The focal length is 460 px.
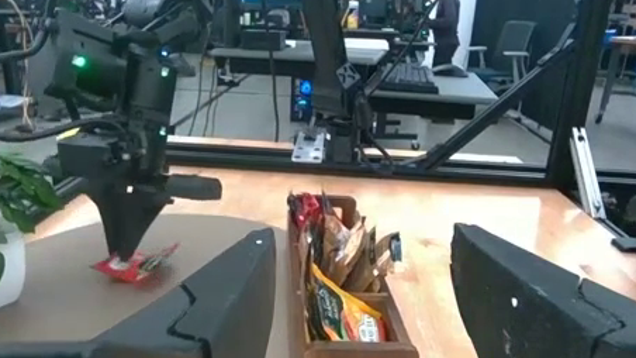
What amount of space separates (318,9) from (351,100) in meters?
0.158

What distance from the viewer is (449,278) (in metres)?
0.480

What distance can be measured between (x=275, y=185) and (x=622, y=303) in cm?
64.6

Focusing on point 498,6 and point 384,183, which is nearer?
point 384,183

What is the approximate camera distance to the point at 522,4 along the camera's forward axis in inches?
142.03

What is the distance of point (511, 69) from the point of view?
11.625 ft

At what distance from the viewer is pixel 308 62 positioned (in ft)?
4.000

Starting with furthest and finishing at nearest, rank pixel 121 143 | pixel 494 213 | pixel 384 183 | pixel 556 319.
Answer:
pixel 384 183
pixel 494 213
pixel 121 143
pixel 556 319

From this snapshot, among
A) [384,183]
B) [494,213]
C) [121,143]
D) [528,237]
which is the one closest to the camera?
[121,143]

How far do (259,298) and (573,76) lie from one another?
746 mm

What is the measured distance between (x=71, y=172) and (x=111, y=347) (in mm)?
404

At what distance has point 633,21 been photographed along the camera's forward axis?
13.452ft

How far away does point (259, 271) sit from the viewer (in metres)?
0.085

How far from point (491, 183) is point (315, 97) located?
323mm

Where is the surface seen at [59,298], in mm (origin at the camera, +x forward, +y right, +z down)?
(417, -235, 108)

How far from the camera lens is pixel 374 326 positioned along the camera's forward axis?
1.028ft

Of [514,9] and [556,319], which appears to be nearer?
[556,319]

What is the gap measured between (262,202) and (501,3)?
3890mm

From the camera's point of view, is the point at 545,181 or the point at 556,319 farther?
the point at 545,181

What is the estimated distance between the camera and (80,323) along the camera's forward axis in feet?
1.265

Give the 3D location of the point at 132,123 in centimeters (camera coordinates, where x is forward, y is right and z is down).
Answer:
(42.5, -17.4, -5.2)

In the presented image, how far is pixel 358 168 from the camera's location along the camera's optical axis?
0.752 metres

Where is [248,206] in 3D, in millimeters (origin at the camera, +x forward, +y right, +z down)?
(623, -95, 37)
